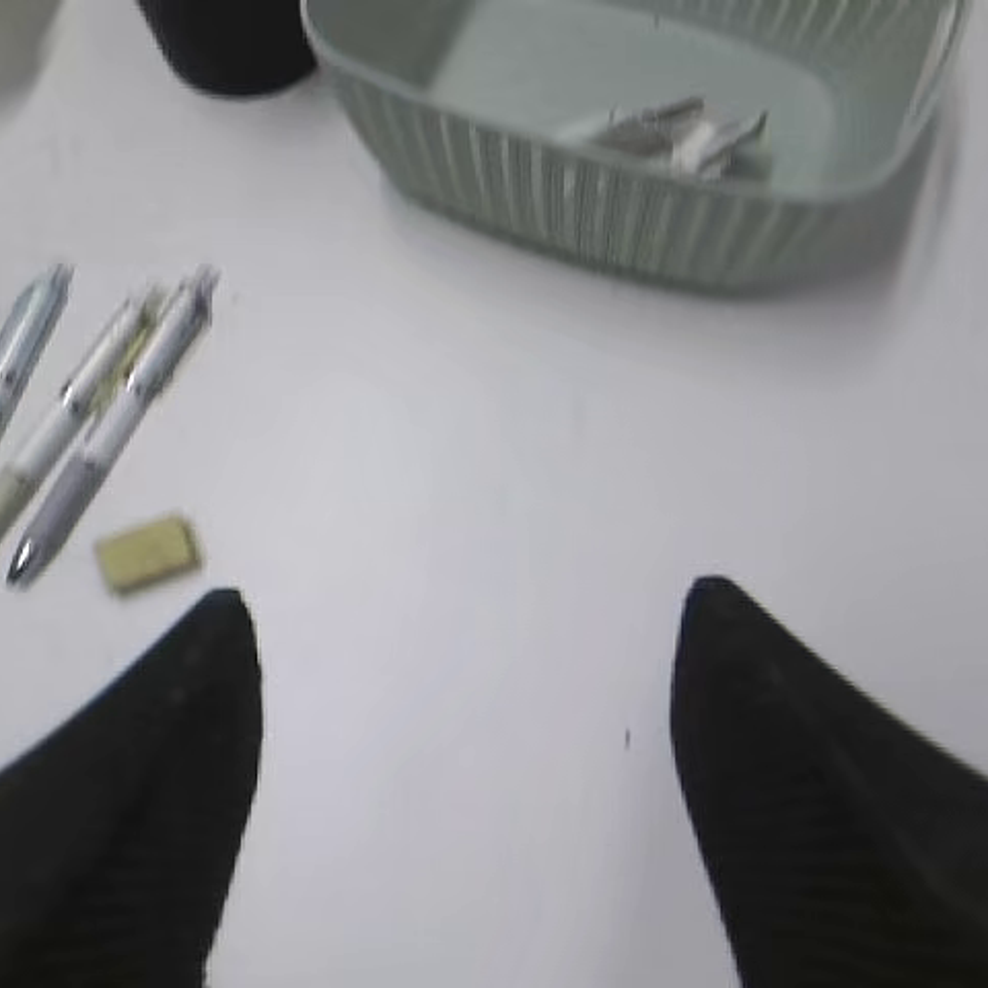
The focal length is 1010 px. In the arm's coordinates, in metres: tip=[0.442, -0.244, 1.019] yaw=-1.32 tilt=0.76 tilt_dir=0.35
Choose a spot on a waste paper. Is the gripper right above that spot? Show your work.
Waste paper: pixel (665, 134)
Where the gripper would land: (524, 752)
Offset right in the picture ≈ 0.061 m
Offset up in the picture ≈ 0.225 m
Picture right, in the arm's axes = (cos(yaw), sin(yaw)) = (cos(-1.32), sin(-1.32)) = (0.248, -0.969)
Picture up, in the arm's axes = (-sin(yaw), cos(yaw)) = (0.969, 0.248)
Move = offset right * picture right + offset up * picture up = 0.061 * (0.248, -0.969) + 0.225 * (0.969, 0.248) = (0.233, -0.003) m
New position = tip + move = (0.442, -0.244) + (0.233, -0.003) = (0.675, -0.247) m
Distance to move = sqrt(0.233^2 + (-0.003)^2) = 0.233 m
Lined up (within 0.02 m)? 0.233 >= 0.02, so no
